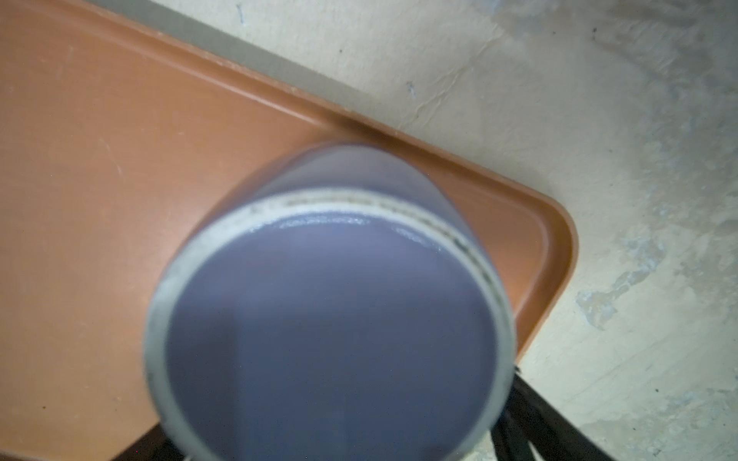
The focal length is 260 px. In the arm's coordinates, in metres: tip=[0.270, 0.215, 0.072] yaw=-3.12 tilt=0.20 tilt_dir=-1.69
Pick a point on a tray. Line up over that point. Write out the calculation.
Tray: pixel (139, 123)
Spot straight below the gripper: (359, 295)
Error right in the image ≈ -0.098 m
Error up in the image ≈ 0.084 m
Image right, in the arm's axes = (cos(yaw), sin(yaw)) = (cos(-3.12), sin(-3.12)) = (-1.000, -0.022)
Image up, in the arm's axes = (-sin(yaw), cos(yaw)) = (0.022, -1.000)
Move = error right × image right + error up × image up = -0.098 × (-1.000, -0.022) + 0.084 × (0.022, -1.000) = (0.100, -0.082) m
New position = tip + move = (0.270, 0.215) + (0.100, -0.082) = (0.370, 0.133) m
Distance to move = √(0.100² + (-0.082)²) = 0.129 m
Lined up before the move (within 0.02 m)? 0.129 ≥ 0.02, so no
